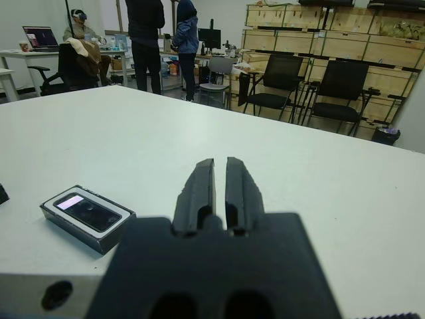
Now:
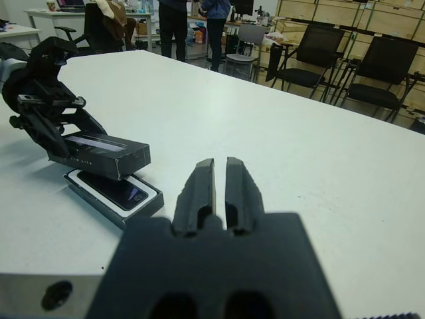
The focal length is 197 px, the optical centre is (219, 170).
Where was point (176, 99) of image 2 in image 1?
[149, 128]
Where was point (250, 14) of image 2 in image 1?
[219, 47]
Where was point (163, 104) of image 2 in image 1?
[137, 133]
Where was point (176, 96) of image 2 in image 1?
[149, 125]
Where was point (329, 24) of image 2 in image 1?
[289, 52]
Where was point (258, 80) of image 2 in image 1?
[231, 105]
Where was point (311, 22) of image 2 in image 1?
[273, 52]
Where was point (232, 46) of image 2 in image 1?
[204, 76]
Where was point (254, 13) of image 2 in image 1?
[222, 47]
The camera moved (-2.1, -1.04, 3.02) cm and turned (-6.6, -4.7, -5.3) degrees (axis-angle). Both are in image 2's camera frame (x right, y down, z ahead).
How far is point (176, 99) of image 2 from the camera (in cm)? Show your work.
In image 1: (149, 128)
Lens distortion: small
Corrected for the turn = (149, 128) rotated by (6.6, 4.7, 5.3) degrees = (170, 99)
Disparity in x = 170 - 176 = -6 px, too small to triangulate
Depth ~ 48.2 cm
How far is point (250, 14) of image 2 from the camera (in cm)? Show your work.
In image 1: (219, 47)
Lens distortion: small
Corrected for the turn = (219, 47) rotated by (6.6, 4.7, 5.3) degrees = (249, 13)
Disparity in x = 249 - 250 = -1 px, too small to triangulate
Depth ~ 306.0 cm
